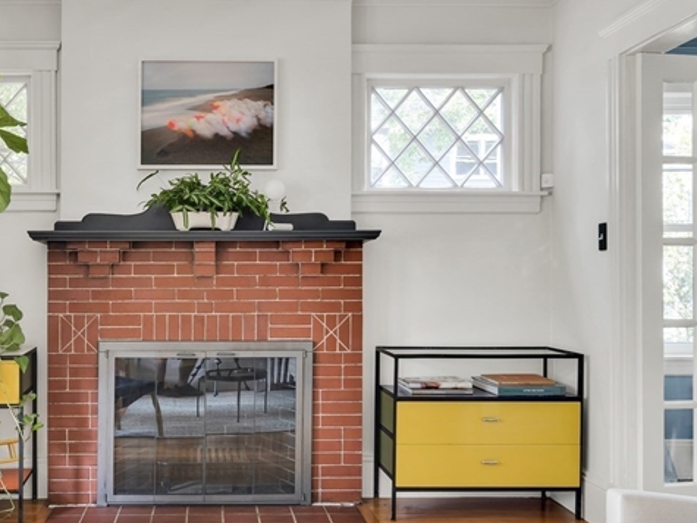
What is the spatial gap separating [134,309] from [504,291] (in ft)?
6.27

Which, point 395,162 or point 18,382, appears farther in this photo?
point 395,162

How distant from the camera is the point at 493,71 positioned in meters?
4.69

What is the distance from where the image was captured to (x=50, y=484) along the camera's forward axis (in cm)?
411

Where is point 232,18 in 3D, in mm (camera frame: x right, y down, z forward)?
(-587, -1214, 4339)

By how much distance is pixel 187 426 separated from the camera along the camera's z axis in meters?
4.17

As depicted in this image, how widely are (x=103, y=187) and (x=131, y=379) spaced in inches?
38.0

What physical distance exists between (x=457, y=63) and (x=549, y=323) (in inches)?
56.2

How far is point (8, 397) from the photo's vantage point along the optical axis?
12.4ft

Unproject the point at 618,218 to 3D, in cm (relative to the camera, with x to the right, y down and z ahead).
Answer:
(111, -18, 387)

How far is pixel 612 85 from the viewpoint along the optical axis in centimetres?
392

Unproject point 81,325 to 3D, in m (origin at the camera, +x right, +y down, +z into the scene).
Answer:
(-1.32, 0.32, 4.15)

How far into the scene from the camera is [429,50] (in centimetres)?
463

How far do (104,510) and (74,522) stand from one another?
24 centimetres

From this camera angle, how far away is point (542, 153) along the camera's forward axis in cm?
471

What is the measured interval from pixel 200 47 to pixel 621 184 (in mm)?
2059

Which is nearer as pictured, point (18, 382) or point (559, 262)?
point (18, 382)

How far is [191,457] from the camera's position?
4178 mm

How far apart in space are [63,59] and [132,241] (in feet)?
3.20

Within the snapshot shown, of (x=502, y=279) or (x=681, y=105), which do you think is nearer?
(x=681, y=105)

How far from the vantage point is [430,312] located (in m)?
4.60
